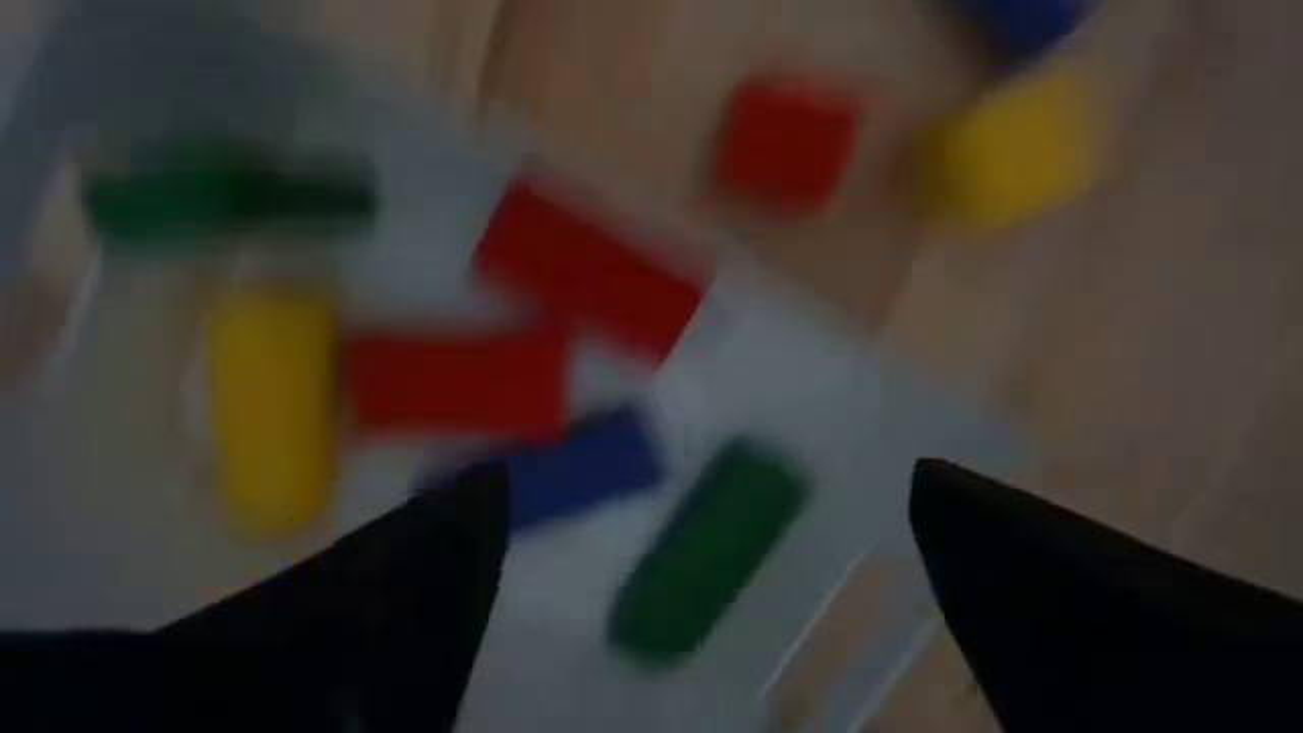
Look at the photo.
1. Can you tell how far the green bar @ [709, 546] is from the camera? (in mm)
207 millimeters
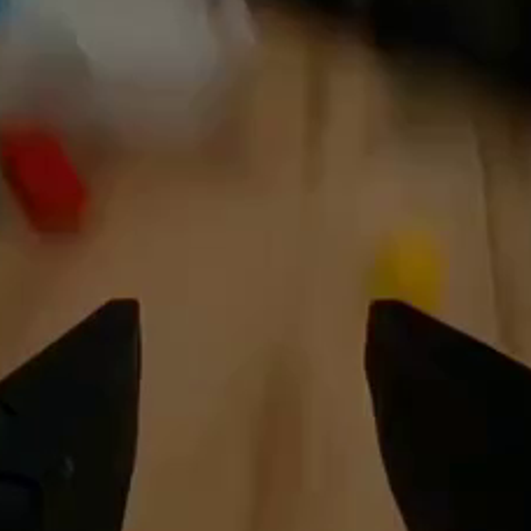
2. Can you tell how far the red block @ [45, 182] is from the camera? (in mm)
384 millimeters
